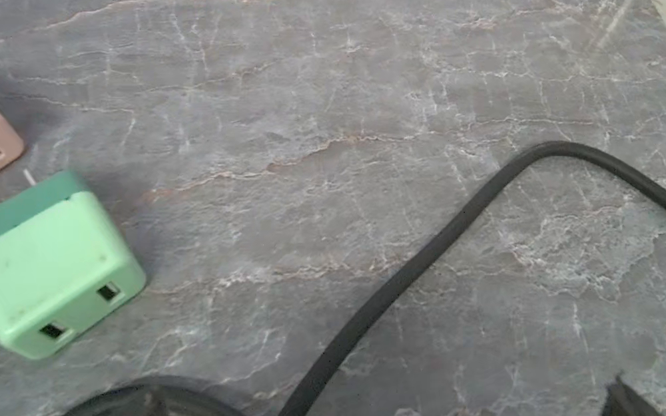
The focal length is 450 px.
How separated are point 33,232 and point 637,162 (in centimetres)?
26.2

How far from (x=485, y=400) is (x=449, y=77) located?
0.152 meters

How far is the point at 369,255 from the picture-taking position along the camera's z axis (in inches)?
7.43

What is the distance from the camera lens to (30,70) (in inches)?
9.20

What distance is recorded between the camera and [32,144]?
0.699 feet

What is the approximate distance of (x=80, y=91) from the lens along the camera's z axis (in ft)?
0.748

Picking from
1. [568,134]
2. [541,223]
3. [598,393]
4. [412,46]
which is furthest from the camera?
[412,46]

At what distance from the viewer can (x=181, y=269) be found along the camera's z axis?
0.608 feet

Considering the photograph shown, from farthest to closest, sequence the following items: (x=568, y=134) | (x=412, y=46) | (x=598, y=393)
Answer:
(x=412, y=46), (x=568, y=134), (x=598, y=393)

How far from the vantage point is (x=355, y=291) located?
0.598ft

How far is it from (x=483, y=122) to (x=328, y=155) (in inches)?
3.26

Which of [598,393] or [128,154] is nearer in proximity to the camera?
[598,393]

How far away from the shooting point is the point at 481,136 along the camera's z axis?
0.220 meters

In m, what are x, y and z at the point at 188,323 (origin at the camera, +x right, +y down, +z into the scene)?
(-0.051, 0.038, 0.176)

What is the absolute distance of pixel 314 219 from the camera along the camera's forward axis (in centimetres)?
19.7

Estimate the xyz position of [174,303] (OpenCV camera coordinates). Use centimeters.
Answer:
(-5.8, 3.2, 17.9)

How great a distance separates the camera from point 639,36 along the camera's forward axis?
260mm

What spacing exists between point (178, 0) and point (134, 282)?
166 millimetres

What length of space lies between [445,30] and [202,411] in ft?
0.718

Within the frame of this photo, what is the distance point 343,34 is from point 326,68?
0.028m

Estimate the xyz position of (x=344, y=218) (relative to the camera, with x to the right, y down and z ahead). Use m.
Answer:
(0.006, 0.003, 0.197)

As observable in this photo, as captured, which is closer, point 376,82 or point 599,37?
point 376,82

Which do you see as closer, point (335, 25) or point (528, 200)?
point (528, 200)
